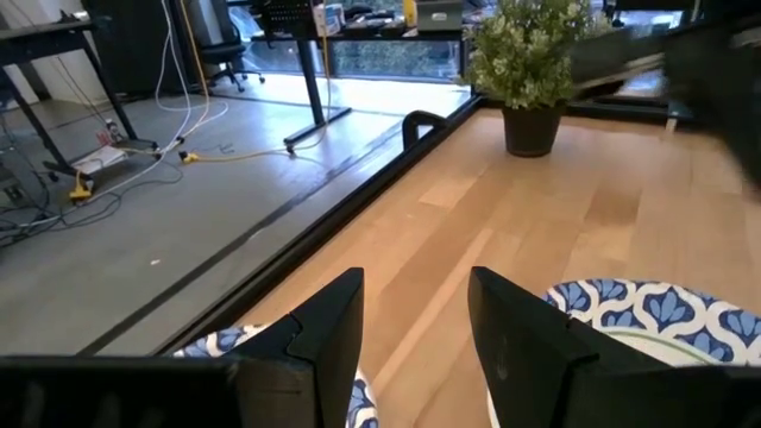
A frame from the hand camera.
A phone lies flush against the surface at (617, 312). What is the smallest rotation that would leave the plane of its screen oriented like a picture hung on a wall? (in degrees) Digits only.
43

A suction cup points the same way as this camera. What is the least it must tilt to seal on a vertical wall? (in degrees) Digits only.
33

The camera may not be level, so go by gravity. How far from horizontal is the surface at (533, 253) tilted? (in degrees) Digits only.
0

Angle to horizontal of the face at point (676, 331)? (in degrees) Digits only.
39

